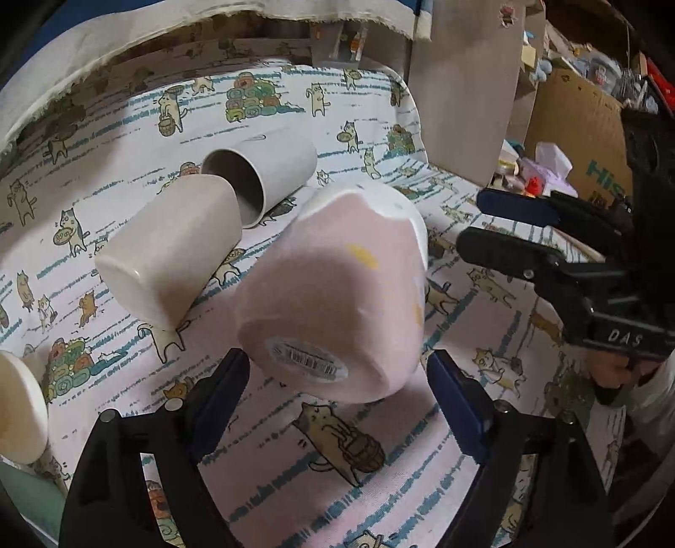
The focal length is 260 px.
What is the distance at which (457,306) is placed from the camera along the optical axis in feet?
0.59

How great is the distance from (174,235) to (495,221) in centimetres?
34.9

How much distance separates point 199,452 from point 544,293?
0.14 m

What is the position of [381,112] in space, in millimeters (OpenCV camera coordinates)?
(78, -295, 378)

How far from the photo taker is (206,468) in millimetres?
94

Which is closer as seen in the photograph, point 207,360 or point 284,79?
point 207,360

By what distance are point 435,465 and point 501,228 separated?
0.29m

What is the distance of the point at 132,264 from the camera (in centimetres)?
10.7

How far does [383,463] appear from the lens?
4.13 inches

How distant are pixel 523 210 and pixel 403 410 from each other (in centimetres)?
14.5

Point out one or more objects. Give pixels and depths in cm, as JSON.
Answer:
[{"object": "beige cup", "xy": [168, 257], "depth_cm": 12.6}, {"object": "grey cup", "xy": [265, 177], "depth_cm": 19.5}]

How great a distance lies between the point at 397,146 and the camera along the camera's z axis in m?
0.44

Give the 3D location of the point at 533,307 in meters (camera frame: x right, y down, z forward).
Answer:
(0.180, 0.024, 0.186)

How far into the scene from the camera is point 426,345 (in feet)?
0.51

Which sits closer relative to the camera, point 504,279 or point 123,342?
point 123,342

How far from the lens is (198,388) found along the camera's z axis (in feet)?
0.25

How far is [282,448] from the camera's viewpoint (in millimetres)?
108

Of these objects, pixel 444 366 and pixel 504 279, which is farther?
pixel 504 279
